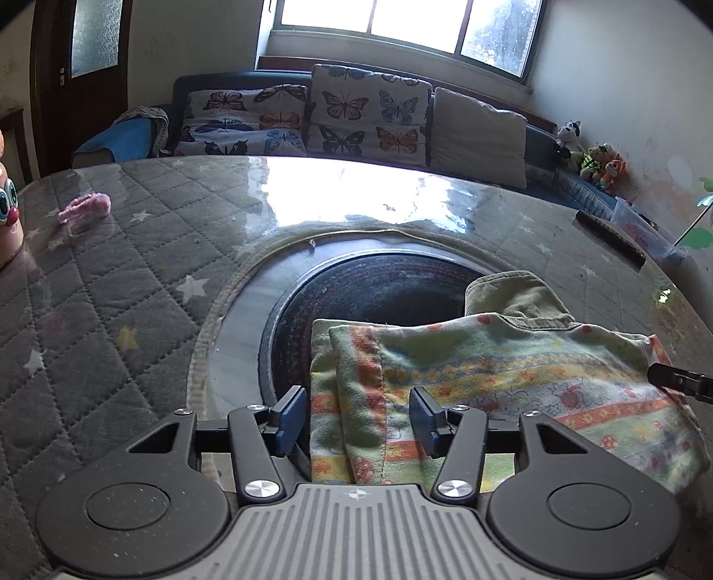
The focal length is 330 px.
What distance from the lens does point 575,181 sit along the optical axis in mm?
1559

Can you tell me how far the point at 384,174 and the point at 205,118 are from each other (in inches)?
52.13

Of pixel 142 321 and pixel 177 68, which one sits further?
pixel 177 68

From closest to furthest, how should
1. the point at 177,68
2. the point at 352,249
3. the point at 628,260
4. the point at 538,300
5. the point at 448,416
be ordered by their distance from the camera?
the point at 448,416, the point at 538,300, the point at 352,249, the point at 628,260, the point at 177,68

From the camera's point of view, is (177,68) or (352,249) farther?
(177,68)

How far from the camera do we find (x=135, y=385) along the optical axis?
0.148 meters

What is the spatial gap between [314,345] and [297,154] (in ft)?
4.432

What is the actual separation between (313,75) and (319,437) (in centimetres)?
167.3

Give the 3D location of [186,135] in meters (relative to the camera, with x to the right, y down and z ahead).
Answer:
(-0.783, -0.803, 1.182)

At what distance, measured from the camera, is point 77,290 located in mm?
184

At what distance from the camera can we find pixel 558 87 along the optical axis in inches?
67.83

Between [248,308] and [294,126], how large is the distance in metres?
1.475

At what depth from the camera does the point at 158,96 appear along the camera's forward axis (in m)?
1.260

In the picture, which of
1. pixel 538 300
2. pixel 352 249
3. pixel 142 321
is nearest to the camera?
pixel 142 321

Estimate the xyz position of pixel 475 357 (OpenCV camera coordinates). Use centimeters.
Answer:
(6.8, 2.5, 18.5)

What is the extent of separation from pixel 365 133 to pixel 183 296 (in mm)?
1488

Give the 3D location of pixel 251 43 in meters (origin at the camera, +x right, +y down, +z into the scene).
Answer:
(-0.569, -1.410, 1.225)

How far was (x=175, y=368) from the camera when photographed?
0.162m

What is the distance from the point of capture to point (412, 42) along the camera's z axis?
1.846 m

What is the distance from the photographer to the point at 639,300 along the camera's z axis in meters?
0.332

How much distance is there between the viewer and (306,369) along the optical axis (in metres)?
0.186

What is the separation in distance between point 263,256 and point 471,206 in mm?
285

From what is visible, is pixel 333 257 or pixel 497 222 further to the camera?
pixel 497 222
